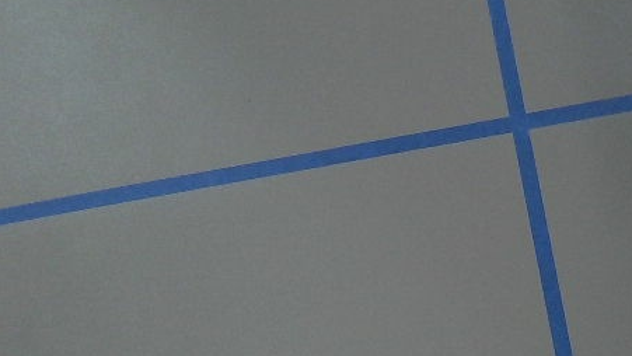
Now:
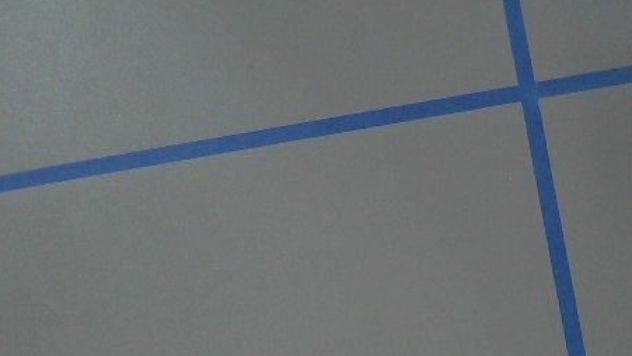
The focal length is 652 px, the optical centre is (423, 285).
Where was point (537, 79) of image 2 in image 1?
[528, 110]
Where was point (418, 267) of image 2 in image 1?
[412, 295]
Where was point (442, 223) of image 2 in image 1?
[435, 252]
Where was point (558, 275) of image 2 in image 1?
[550, 302]
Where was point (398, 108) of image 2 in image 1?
[392, 140]
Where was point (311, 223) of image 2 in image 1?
[308, 253]
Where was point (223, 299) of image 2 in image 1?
[221, 327]
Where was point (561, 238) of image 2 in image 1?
[553, 266]
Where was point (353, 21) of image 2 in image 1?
[348, 55]
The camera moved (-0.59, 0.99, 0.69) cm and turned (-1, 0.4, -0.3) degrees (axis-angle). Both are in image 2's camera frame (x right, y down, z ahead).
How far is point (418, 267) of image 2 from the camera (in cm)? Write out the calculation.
Match in image 1: (412, 295)
Lens distortion: small
With the camera's turn undone = (412, 295) rotated by (1, -0.4, 0.3) degrees = (407, 284)
Shift in y = 284 - 267 = 17 px
Pixels from centre = 284 - 285 = -1 px
Depth = (focal length · move down - pixels from centre · move ahead) / shift = (652 · 0.99 - (-1) · 0.69) / 17 = (645.48 - (-0.69)) / 17 = 646.17 / 17 = 38.0 cm
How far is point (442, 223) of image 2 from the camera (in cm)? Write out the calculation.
Match in image 1: (435, 252)
Lens distortion: small
With the camera's turn undone = (435, 252) rotated by (1, -0.4, 0.3) degrees = (431, 241)
Shift in y = 241 - 223 = 18 px
Pixels from centre = 241 - 285 = -44 px
Depth = (focal length · move down - pixels from centre · move ahead) / shift = (652 · 0.99 - (-44) · 0.69) / 18 = (645.48 - (-30.36)) / 18 = 675.84 / 18 = 37.5 cm
